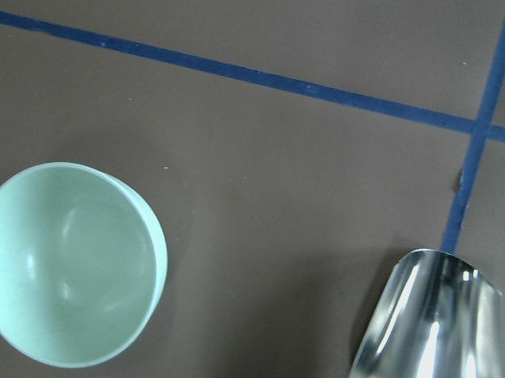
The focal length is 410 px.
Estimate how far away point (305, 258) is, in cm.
30.1
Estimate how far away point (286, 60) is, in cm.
29.9
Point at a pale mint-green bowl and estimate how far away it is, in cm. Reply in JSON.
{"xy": [83, 254], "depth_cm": 31.5}
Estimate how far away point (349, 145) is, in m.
0.294
